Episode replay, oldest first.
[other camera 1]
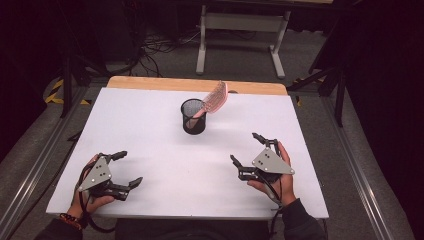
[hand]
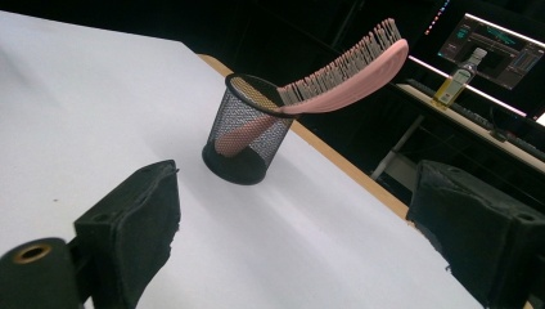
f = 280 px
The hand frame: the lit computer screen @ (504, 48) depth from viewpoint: 49 inches
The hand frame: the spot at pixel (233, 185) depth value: 12 inches
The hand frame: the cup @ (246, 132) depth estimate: 11 inches
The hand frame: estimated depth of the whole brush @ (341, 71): 9 inches
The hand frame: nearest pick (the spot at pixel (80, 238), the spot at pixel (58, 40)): the spot at pixel (80, 238)
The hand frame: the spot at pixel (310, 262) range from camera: 11 inches
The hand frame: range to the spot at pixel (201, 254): 9 inches
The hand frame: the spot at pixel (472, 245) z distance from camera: 3 inches
